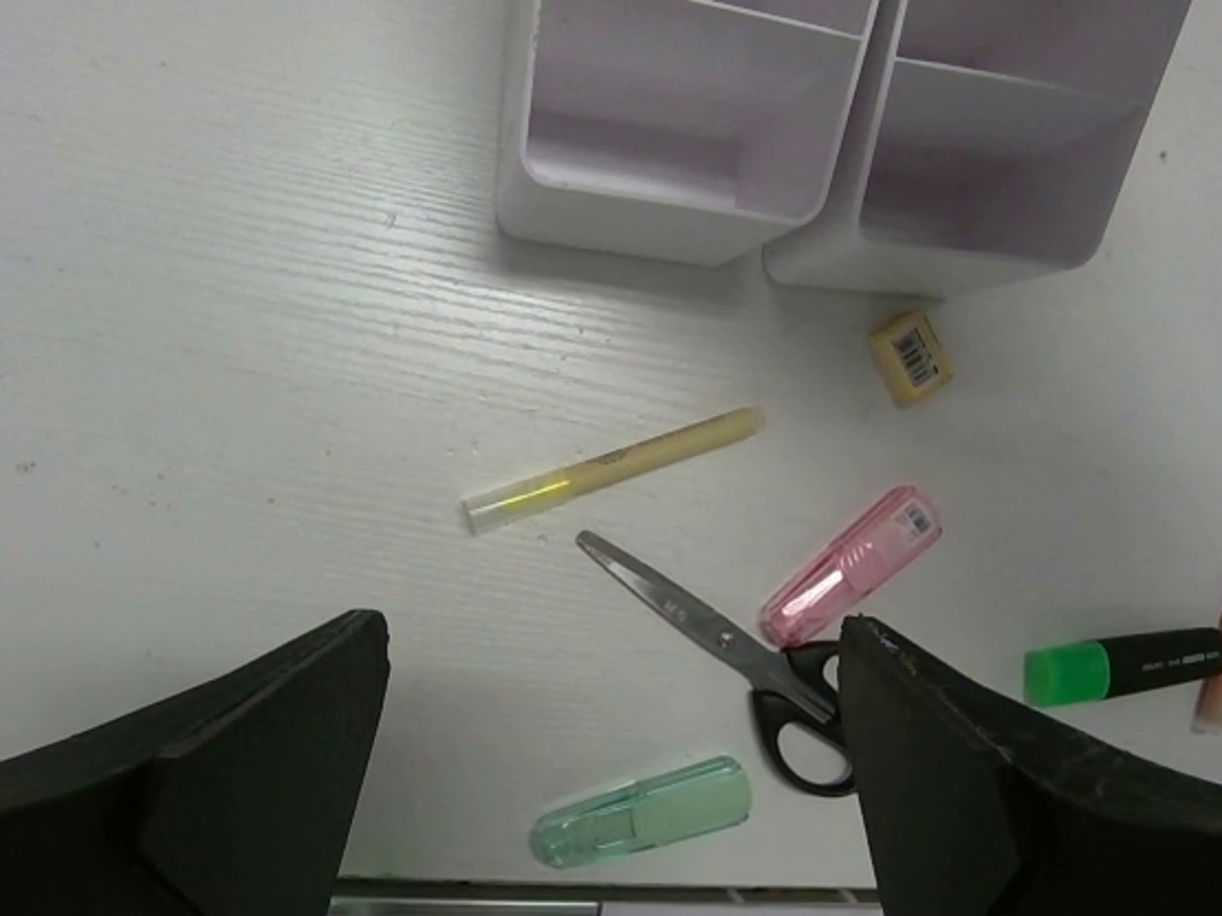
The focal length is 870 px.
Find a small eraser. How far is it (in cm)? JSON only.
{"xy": [912, 362], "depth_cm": 34.6}
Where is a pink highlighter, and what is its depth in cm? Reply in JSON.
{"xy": [899, 529], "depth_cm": 35.1}
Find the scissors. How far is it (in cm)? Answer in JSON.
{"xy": [795, 694], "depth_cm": 35.4}
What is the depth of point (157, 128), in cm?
27.9
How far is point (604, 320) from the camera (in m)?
0.324
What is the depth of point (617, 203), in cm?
25.8
